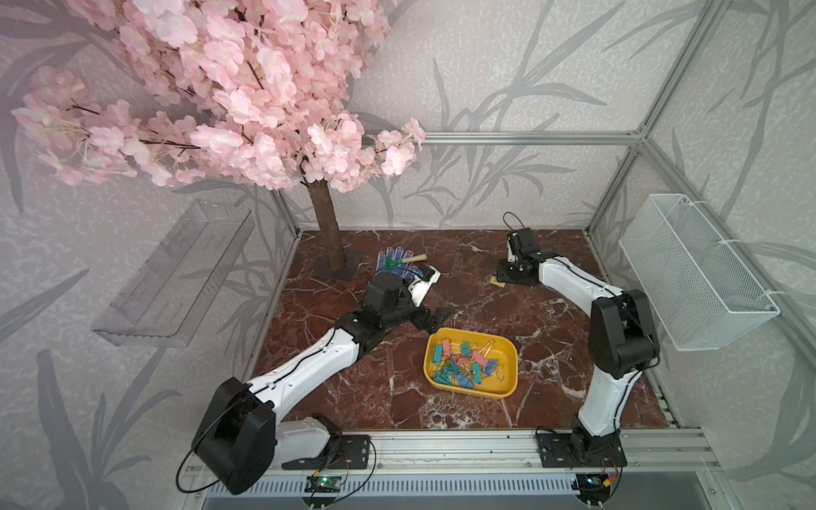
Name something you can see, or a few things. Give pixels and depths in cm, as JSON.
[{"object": "pink binder clip", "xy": [479, 358], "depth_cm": 87.1}, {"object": "blue binder clip", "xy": [493, 363], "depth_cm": 87.8}, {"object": "yellow plastic storage tray", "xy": [504, 349], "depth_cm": 90.2}, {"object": "teal binder clip", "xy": [438, 353], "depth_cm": 88.9}, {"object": "green wooden-handled garden tool", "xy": [390, 264], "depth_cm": 111.9}, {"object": "blue dotted work glove", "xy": [391, 259], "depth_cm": 113.7}]
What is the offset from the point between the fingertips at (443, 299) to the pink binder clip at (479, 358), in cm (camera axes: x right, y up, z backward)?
10.4, -17.5, -8.2
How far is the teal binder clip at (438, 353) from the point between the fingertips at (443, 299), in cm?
19.5
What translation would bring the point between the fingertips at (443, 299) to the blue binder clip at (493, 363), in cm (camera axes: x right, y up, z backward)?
14.4, -19.1, -8.9
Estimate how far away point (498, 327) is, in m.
0.97
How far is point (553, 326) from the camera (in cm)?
97.2
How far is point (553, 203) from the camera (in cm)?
119.9
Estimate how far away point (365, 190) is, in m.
1.14
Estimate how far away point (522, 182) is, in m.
1.12
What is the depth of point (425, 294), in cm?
69.9
